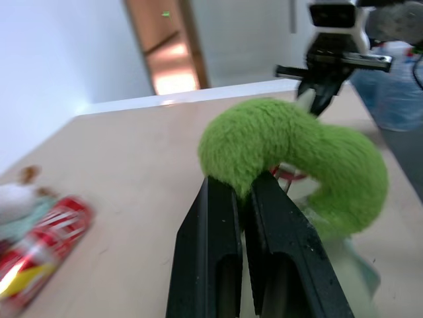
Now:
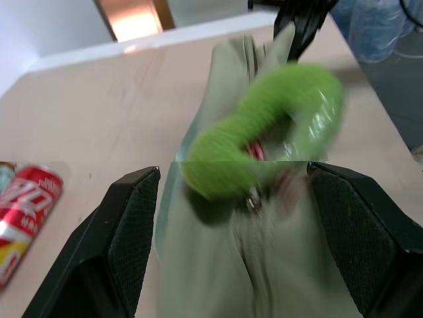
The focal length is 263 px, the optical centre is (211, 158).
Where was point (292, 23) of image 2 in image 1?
[313, 90]
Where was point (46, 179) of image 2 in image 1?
[81, 209]
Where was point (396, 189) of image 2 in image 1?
[417, 254]
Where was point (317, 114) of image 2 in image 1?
moved
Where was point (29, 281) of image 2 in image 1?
[49, 304]
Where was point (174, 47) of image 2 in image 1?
[208, 104]
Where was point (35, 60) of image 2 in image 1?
[86, 106]
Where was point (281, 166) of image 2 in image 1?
moved
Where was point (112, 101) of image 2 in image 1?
[147, 146]
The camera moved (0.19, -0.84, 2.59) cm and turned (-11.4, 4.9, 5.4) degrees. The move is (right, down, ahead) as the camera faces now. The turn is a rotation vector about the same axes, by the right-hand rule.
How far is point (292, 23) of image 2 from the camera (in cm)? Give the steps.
Same point in image 1: (313, 90)
Lens distortion: small
With the camera's turn undone = (313, 90) rotated by (11.4, -4.9, -5.4) degrees = (285, 24)
Disparity in x = 285 - 292 = -7 px, too small to triangulate
Estimated depth ≈ 23.6 cm
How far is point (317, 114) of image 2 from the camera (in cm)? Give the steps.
Same point in image 1: it moved, so can't triangulate
Estimated depth ≈ 10.1 cm
